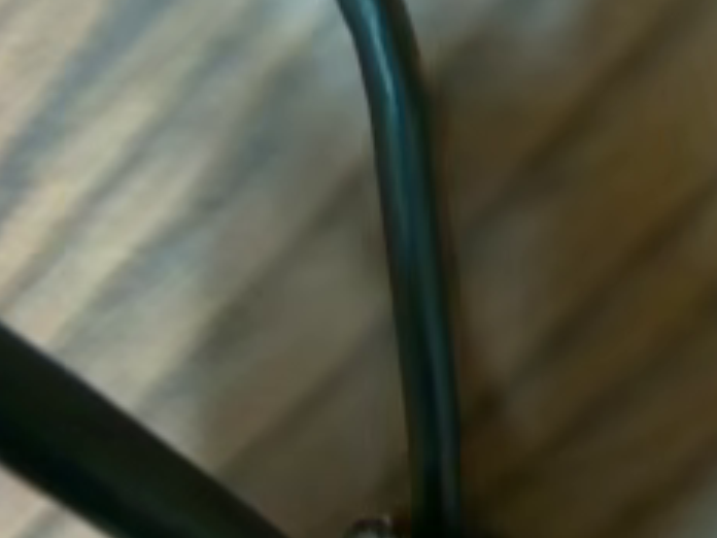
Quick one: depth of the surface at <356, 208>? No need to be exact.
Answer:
It's about 93 millimeters away.
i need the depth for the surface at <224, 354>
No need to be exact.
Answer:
About 100 millimeters from the camera.
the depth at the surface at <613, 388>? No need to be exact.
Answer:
Close to 90 millimeters.
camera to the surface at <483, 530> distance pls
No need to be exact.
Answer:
Estimated at 97 millimeters.
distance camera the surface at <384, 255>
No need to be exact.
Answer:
93 millimeters or so.
